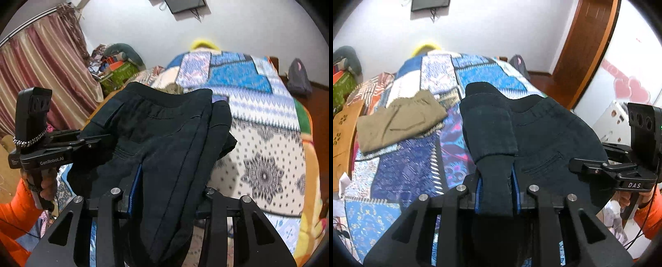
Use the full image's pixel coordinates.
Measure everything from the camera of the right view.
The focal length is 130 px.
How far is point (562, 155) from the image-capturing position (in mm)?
154

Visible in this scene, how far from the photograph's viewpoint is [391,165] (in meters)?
0.225

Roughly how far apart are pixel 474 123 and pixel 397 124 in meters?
0.327

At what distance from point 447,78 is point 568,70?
6.768 ft

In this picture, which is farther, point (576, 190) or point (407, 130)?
point (407, 130)

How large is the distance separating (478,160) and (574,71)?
2236mm

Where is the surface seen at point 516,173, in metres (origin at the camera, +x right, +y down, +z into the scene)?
(0.014, 0.031, 0.093)

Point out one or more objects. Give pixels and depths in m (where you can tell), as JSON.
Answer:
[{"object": "white appliance", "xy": [614, 119]}, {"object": "patchwork bedspread", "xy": [411, 170], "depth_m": 0.232}, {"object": "wooden door", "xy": [586, 51], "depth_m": 1.280}, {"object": "folded black pants", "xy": [538, 139], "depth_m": 0.169}]

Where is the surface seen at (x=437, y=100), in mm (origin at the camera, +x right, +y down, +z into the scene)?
(-229, -124, 434)

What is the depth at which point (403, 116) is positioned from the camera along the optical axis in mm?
308

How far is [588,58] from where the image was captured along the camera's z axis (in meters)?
1.281

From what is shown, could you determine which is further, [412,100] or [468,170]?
[412,100]

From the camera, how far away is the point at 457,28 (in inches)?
39.56

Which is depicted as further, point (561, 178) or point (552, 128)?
point (552, 128)

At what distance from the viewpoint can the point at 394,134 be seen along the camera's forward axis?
27.1cm

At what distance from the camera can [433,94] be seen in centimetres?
44.7

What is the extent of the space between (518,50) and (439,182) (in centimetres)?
195.6

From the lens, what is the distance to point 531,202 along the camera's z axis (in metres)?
0.068
